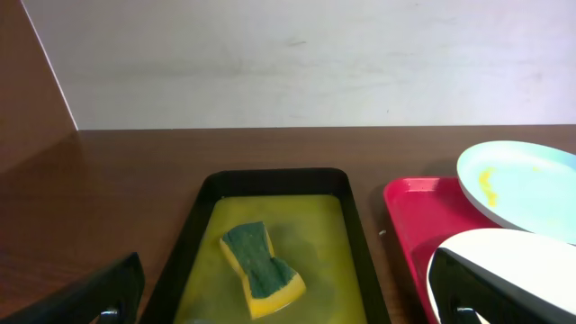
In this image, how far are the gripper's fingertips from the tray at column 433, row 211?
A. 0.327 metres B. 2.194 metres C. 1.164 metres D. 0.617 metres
A

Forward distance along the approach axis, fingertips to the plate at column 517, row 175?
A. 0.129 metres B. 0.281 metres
B

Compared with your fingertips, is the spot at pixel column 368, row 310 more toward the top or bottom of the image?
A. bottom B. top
A

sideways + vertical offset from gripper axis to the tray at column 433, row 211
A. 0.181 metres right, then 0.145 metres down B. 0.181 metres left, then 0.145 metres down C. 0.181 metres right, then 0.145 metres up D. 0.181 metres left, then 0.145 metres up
A

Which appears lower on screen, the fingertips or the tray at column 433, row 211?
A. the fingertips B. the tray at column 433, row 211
A

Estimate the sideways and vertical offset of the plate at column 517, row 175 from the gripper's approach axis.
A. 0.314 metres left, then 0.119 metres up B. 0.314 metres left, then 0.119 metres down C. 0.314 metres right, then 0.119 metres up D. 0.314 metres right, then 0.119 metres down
D

